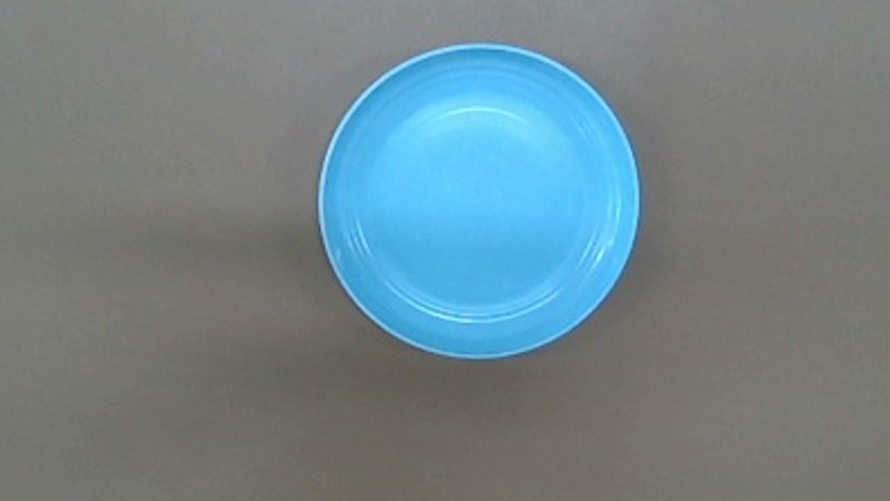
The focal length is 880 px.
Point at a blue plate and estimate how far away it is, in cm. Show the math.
Position in the image: (482, 181)
Edge pixels: (319, 201), (638, 201)
Size in the image = 638 - 319 = 319 px
Real size ≈ 19.7 cm
Distance from the camera = focal length × real size / size in the image = 880 × 19.7 / 319 = 54.3 cm
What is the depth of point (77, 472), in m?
0.59
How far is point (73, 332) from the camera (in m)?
0.57
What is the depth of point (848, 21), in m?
0.55
